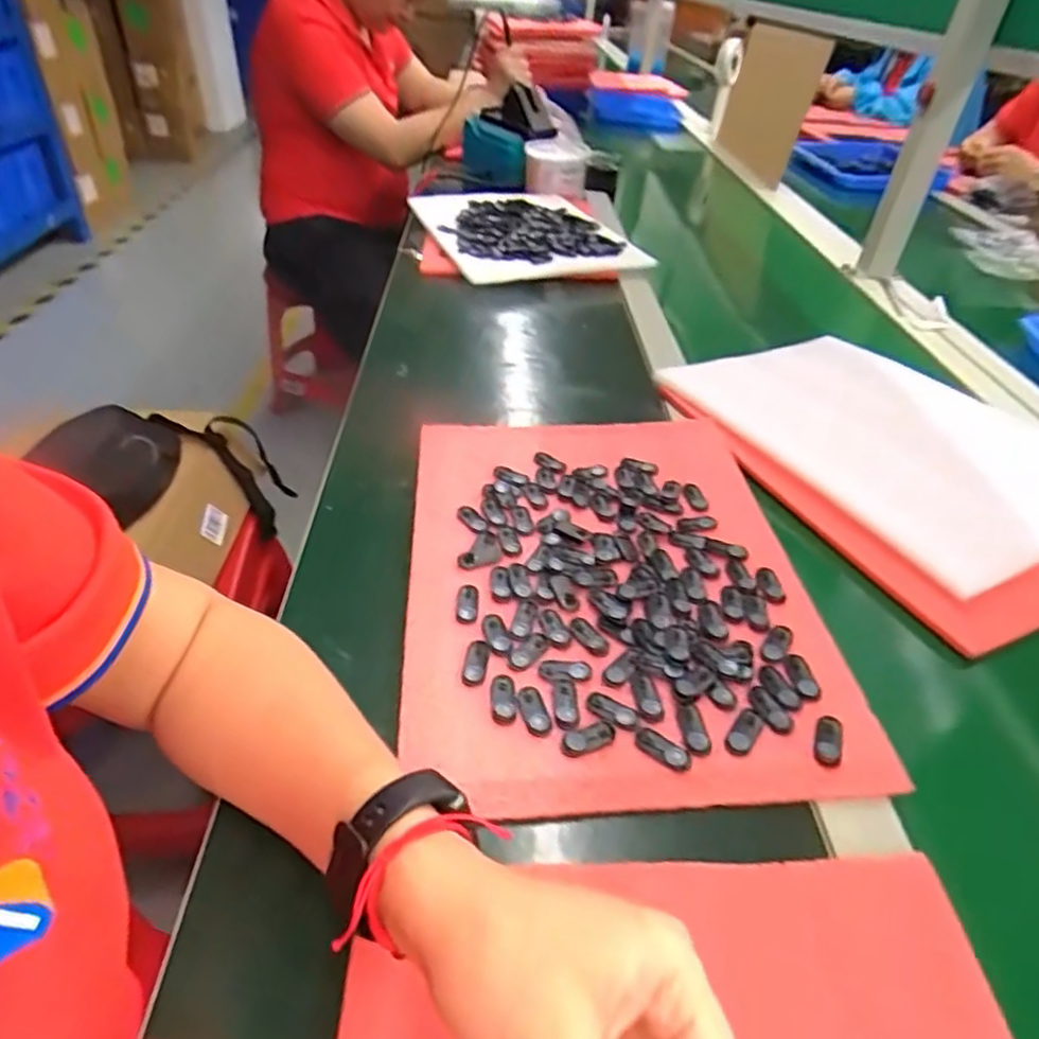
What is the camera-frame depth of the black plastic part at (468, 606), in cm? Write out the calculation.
Edges: (468, 584), (466, 624)
Actual size parallel to the image plane ≈ 2.6 cm
Size in the image = √((468 − 466)² + (624 − 584)²) = 40 px
Focal length ≈ 680 px
Distance = focal length × actual size / size in the image = 680 × 2.6 / 40 = 44.2 cm
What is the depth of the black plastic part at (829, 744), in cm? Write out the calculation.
Edges: (828, 715), (827, 767)
Actual size parallel to the image plane ≈ 2.8 cm
Size in the image = √((828 − 827)² + (767 − 715)²) = 52 px
Distance = focal length × actual size / size in the image = 680 × 2.8 / 52 = 36.6 cm
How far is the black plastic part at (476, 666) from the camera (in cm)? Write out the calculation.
Edges: (481, 640), (469, 686)
Actual size parallel to the image plane ≈ 2.8 cm
Size in the image = √((481 − 469)² + (686 − 640)²) = 48 px
Distance = focal length × actual size / size in the image = 680 × 2.8 / 48 = 39.7 cm
